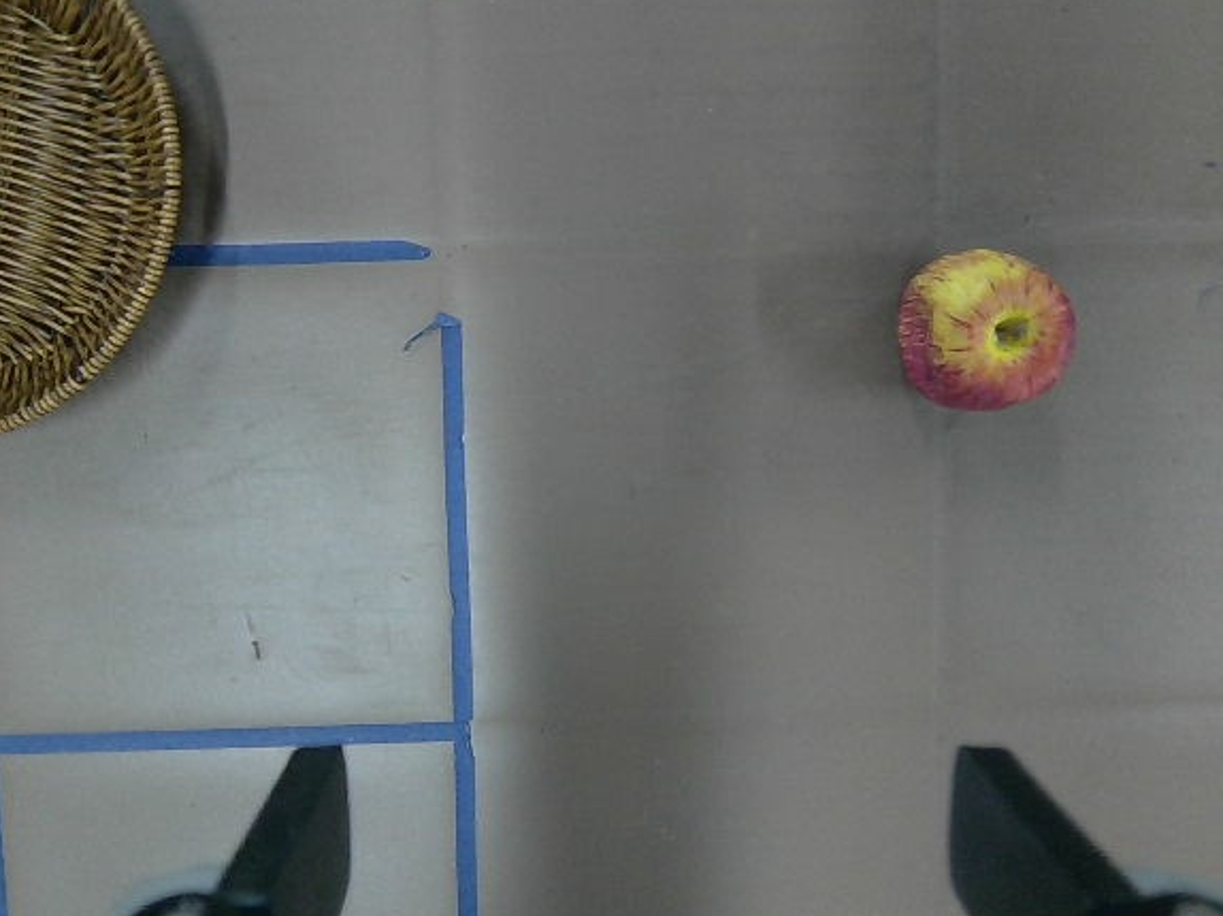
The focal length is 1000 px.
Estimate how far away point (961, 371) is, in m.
0.428
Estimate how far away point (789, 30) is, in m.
0.467
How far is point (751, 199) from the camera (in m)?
0.475
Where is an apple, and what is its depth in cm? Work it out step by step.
Pixel: (987, 326)
Endpoints: (986, 250), (986, 410)
Apparent size = 410 - 250 = 160 px
Physical size ≈ 6.9 cm
Depth = focal length × physical size / apparent size = 1000 × 6.9 / 160 = 43.1 cm
